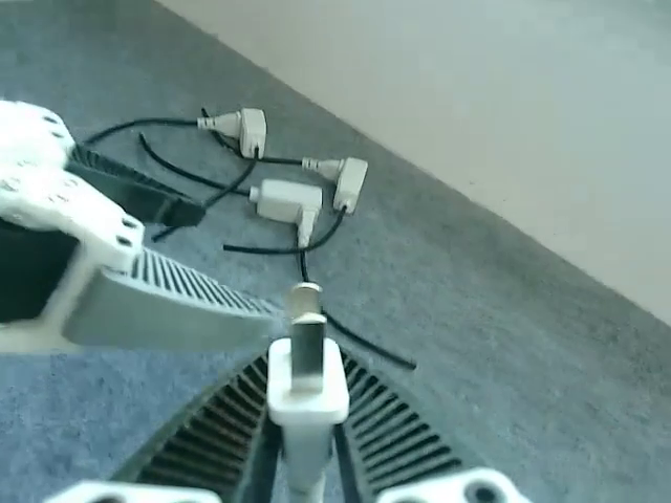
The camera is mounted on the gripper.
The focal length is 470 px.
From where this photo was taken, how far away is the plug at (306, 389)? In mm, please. 99 mm
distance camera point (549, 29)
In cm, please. 38.1 cm
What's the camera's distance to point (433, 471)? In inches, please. 3.2 in
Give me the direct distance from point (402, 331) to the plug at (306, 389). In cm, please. 24.9 cm
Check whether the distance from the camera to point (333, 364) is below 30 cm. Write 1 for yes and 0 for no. 1
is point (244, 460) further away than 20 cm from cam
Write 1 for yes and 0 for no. 0
